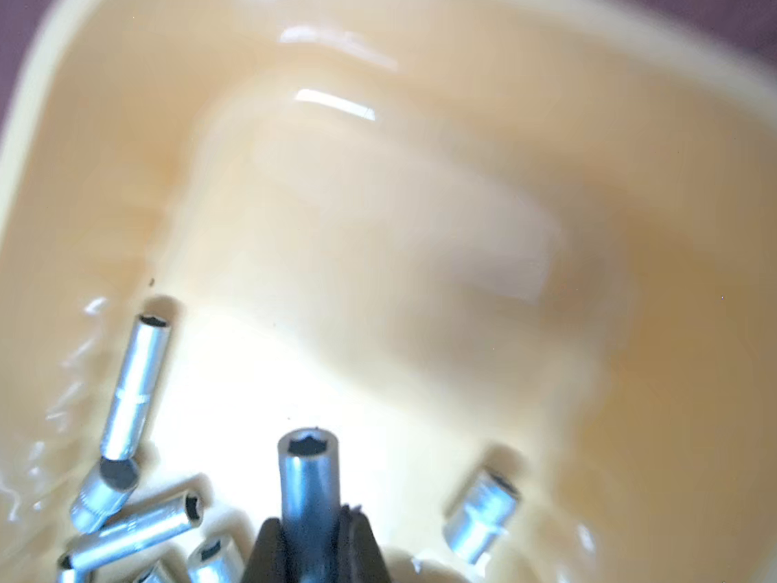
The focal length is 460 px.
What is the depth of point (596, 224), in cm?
13.6
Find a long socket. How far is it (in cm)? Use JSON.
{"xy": [160, 522], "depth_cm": 15.1}
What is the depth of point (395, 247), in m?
0.141
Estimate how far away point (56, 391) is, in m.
0.140
